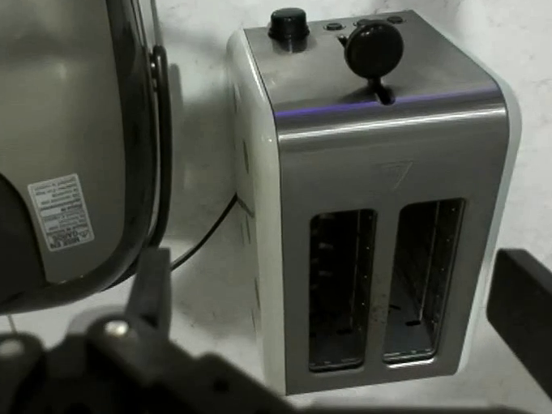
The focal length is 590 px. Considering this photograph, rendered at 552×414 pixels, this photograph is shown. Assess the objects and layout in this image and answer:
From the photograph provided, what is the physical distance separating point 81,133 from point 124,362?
203mm

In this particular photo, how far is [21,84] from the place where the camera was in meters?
0.258

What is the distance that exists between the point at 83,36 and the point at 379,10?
28.4cm

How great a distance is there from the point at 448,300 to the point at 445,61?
0.159 metres

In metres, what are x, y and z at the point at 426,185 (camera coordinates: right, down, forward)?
(0.086, -0.013, 0.352)

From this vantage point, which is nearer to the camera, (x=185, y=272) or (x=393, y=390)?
(x=185, y=272)

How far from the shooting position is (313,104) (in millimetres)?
335

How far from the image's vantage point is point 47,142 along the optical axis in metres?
0.275

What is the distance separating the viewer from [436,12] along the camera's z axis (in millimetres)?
491

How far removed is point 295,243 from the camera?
355 millimetres

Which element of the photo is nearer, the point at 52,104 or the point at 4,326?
the point at 52,104

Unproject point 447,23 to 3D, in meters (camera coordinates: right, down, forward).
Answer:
(0.138, -0.149, 0.498)

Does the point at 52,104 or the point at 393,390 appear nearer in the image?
the point at 52,104

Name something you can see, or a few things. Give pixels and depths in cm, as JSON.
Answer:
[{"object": "lever", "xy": [373, 51], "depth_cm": 33.4}, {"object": "toaster", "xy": [382, 163], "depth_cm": 33.8}]

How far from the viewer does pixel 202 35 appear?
46.7cm

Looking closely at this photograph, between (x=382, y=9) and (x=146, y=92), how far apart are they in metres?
0.241

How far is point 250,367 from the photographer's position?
2.268 feet

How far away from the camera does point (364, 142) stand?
33.0 cm
